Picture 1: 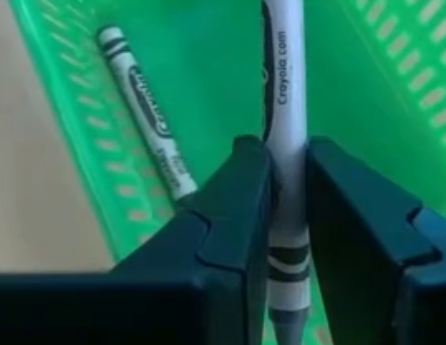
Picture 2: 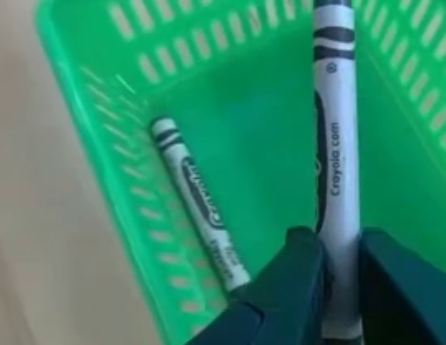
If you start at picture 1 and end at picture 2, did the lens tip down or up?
up
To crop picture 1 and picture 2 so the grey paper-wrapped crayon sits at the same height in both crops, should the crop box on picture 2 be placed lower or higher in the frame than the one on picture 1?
lower
